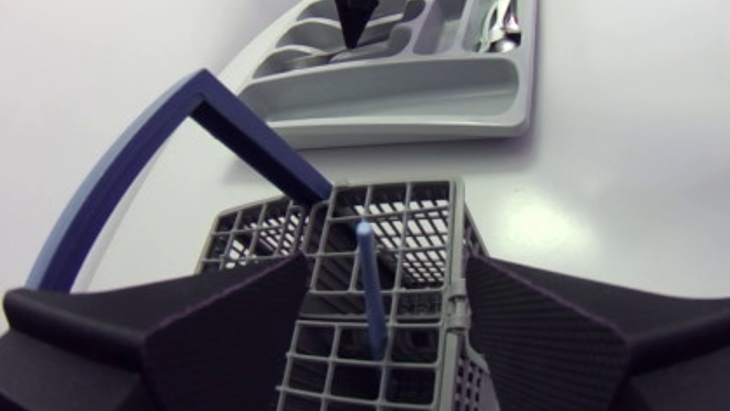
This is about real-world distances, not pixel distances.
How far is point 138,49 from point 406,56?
543 mm

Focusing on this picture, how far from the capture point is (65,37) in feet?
1.566

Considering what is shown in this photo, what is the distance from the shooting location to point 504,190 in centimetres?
28.6

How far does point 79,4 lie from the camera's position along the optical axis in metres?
0.486

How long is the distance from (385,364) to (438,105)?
0.962 feet

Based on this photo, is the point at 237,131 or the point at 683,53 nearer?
the point at 237,131

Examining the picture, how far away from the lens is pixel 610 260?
0.708 ft

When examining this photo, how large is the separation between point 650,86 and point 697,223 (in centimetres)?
13.7

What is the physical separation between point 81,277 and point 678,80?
823 millimetres

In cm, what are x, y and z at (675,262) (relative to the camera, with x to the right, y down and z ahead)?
(19.2, 4.2, 19.0)

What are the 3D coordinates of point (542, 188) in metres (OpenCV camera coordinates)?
(0.130, -0.010, 0.270)

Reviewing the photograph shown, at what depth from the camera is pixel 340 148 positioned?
40.5cm

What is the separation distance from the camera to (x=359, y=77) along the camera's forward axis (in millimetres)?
399

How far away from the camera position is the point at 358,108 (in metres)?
0.427

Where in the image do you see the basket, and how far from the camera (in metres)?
[276,232], 0.200 metres

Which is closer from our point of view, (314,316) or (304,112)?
(314,316)

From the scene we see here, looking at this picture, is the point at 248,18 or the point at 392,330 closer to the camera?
the point at 392,330

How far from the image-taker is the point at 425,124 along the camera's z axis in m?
0.307
